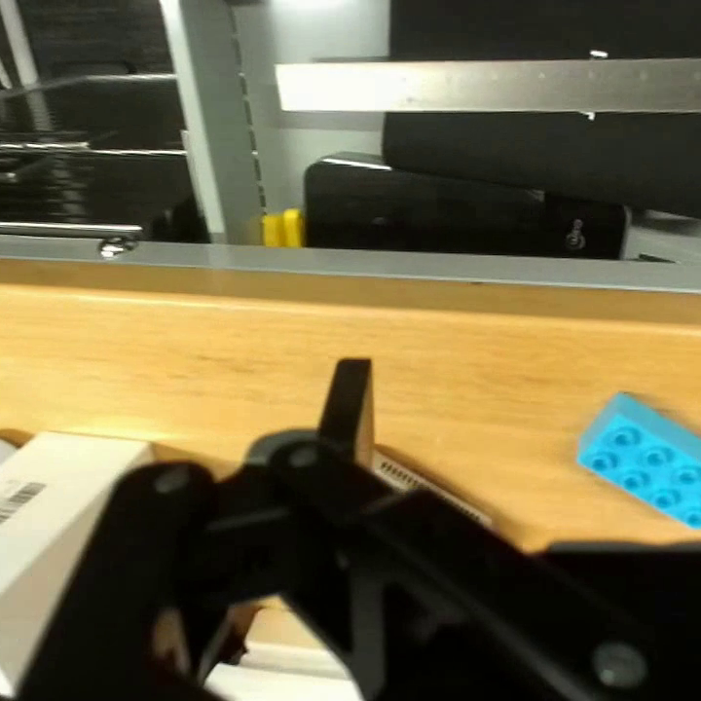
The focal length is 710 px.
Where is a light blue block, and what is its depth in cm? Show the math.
Position in the image: (643, 451)
Edges: (641, 498), (683, 428)
Size in the image = √((683 − 641)² + (498 − 428)²) = 82 px
Real size ≈ 3.6 cm
Distance from the camera = focal length × real size ÷ size in the image = 710 × 3.6 ÷ 82 = 31.2 cm
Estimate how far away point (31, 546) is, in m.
0.332
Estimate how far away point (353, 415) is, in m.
0.129
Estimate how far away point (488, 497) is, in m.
0.366
